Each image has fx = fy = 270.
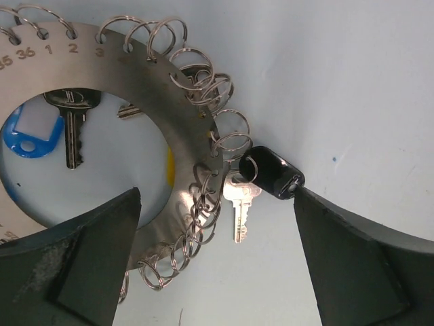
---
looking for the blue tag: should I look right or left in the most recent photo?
left
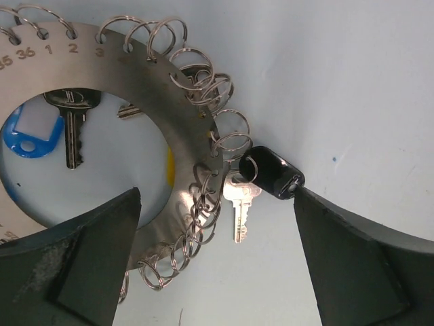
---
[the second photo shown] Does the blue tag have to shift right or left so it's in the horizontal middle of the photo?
right
